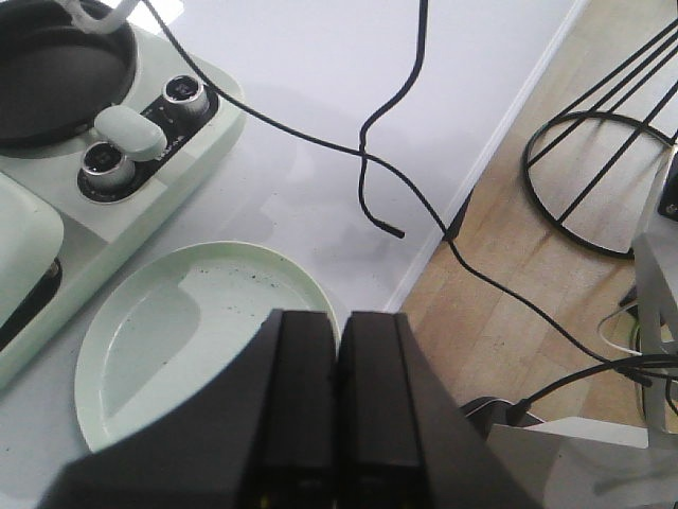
the camera and pixel (285,422) more than 0.04 meters apart?
1: Yes
2: No
1
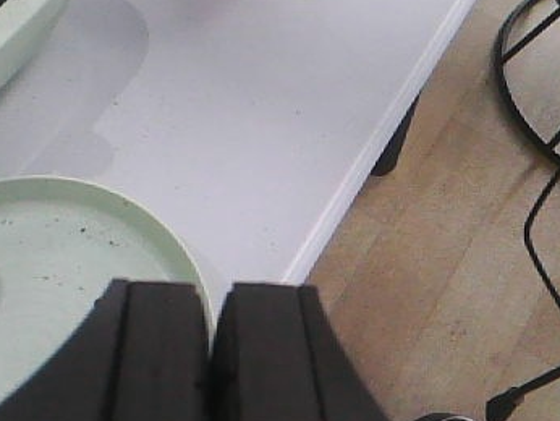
the camera and pixel (275,206) more than 0.2 meters apart?
1: Yes
2: No
1
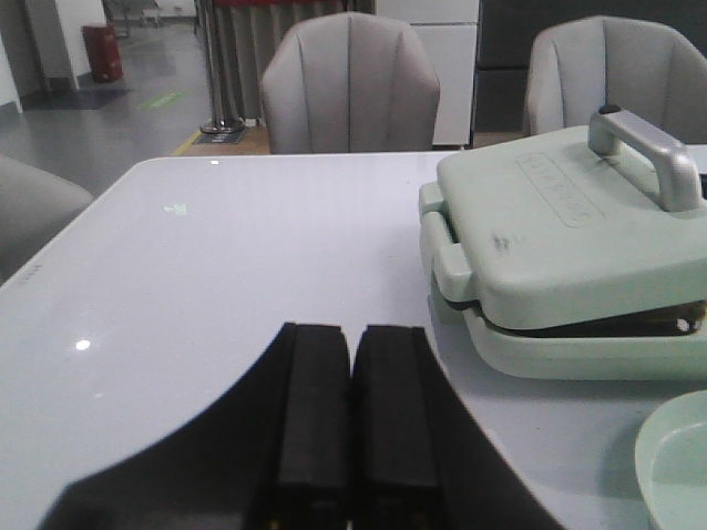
the camera and pixel (349,75) more than 4 meters apart?
1: Yes
2: No
2
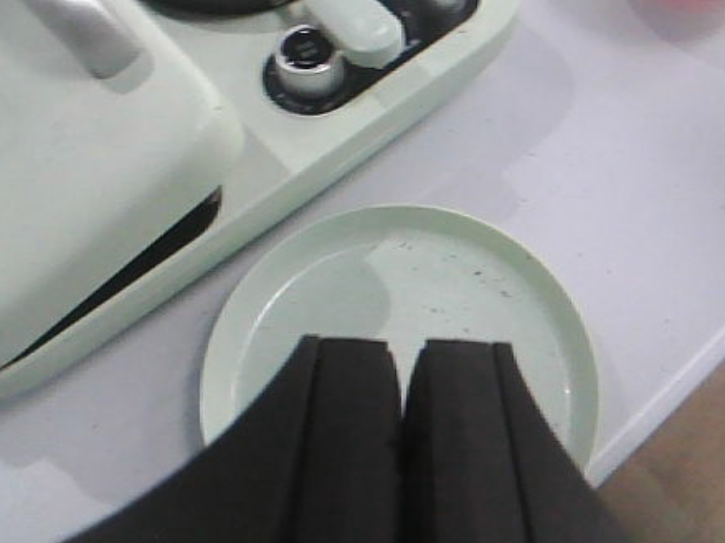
the camera and pixel (570,345) more than 0.62 meters apart?
1: Yes
2: No
2
